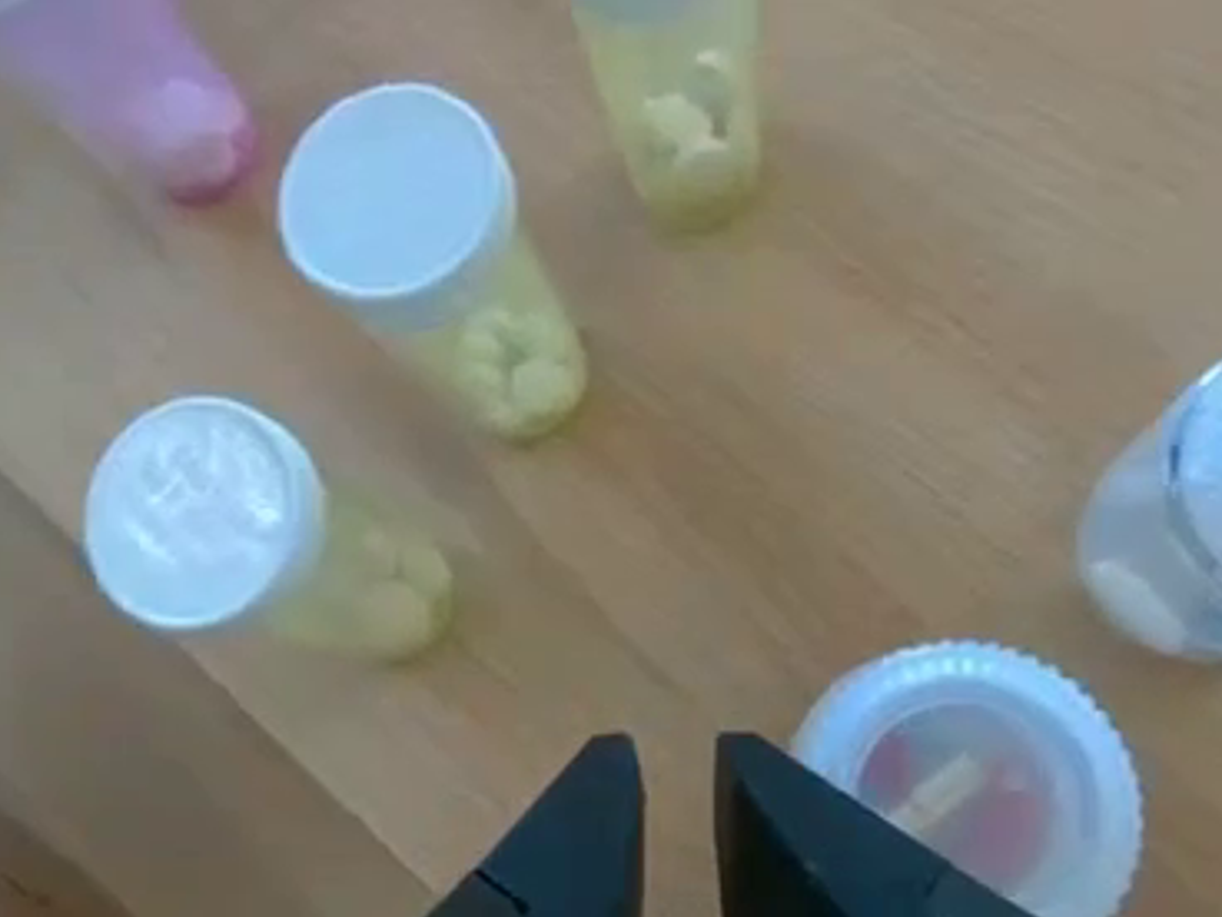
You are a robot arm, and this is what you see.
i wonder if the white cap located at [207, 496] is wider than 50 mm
no
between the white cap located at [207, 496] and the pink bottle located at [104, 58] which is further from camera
pink bottle
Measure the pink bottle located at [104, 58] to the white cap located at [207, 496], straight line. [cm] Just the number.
8.7
